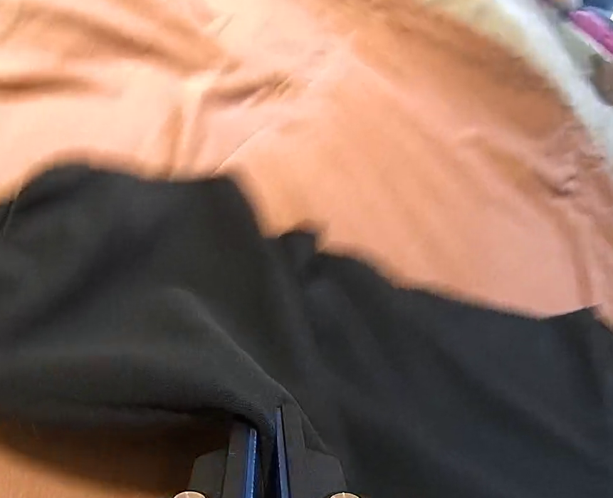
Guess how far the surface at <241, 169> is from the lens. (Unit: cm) Looks like 28.7 centimetres.
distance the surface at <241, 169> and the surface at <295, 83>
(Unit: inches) Best guess: 6.2 inches.
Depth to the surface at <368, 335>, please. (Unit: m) Roughly 0.217 metres.
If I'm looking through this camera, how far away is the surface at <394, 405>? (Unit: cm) Approximately 19.4 centimetres.
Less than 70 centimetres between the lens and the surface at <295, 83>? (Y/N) Y
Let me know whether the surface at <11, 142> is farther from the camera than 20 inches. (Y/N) N
